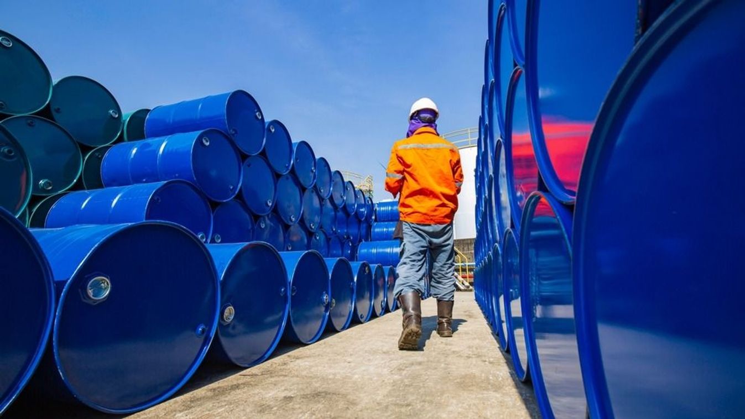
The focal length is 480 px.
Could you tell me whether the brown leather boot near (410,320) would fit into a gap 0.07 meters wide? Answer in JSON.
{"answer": false}

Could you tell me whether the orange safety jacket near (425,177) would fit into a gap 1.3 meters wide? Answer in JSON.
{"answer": true}

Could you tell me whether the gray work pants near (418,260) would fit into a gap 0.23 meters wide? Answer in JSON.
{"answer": false}

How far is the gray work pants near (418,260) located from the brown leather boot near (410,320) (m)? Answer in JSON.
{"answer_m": 0.47}

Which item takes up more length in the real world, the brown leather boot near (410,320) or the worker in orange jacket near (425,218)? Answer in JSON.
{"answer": "worker in orange jacket"}

